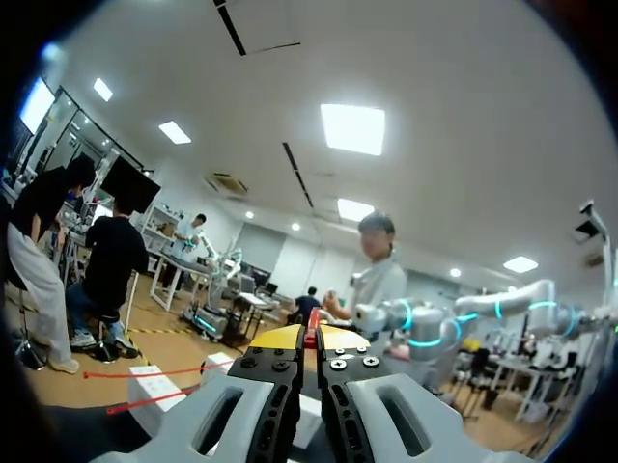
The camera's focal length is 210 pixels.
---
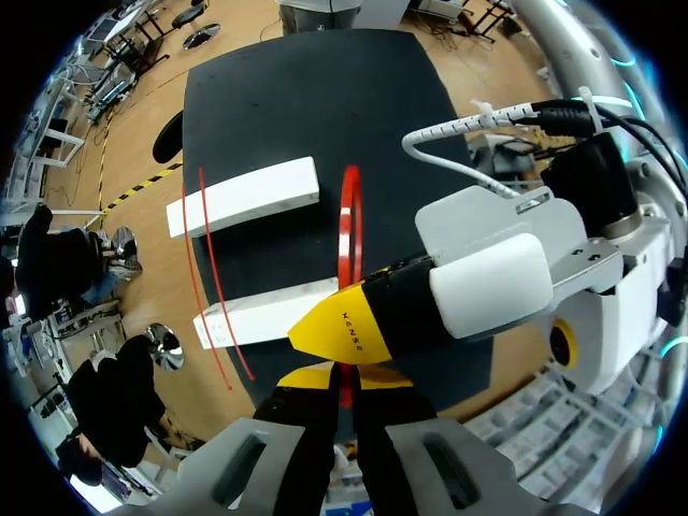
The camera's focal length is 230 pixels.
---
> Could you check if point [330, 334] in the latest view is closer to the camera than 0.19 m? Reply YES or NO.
YES
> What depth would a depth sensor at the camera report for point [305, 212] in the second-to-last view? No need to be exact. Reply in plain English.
In camera coordinates, point [305, 212] in the second-to-last view has a depth of 4.3 m.
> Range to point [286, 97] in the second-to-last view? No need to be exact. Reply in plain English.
The range from the camera to point [286, 97] in the second-to-last view is 1.6 m.
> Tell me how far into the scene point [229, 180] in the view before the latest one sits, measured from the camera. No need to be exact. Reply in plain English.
The range from the camera to point [229, 180] in the view before the latest one is 3.9 m.
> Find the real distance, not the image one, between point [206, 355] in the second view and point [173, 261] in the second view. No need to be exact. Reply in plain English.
The real-world distance between point [206, 355] in the second view and point [173, 261] in the second view is approximately 0.6 m.
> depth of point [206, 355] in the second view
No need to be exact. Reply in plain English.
Seen from the camera, point [206, 355] in the second view lies at a depth of 1.2 m.
